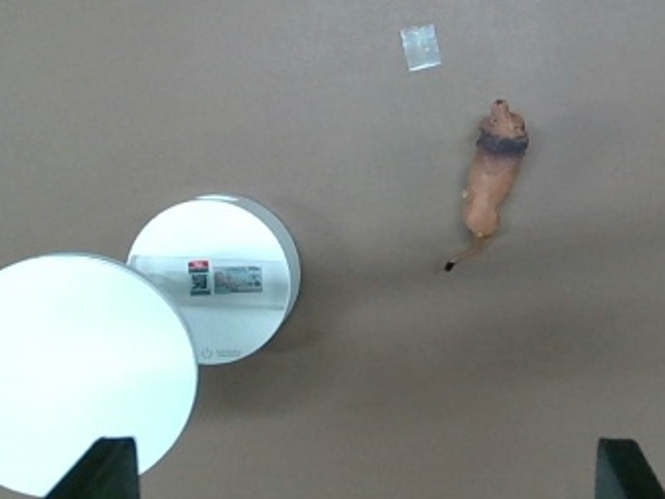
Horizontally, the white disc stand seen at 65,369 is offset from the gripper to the left.
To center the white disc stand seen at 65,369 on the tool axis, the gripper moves 15.6 centimeters to the left and 5.2 centimeters down.
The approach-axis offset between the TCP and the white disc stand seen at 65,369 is 19.3 centimeters.
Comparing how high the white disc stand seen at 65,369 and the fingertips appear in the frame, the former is higher.
